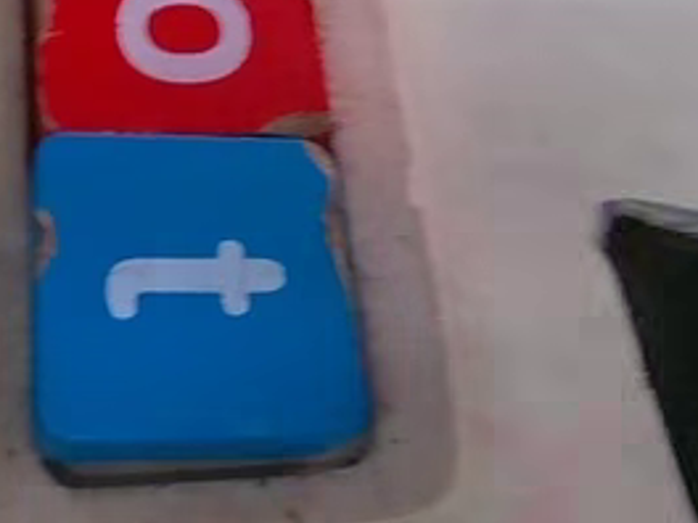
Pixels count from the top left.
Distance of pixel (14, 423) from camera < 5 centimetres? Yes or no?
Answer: No
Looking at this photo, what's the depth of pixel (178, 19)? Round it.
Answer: Depth: 11 centimetres.
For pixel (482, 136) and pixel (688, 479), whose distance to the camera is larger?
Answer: That would be pixel (482, 136).
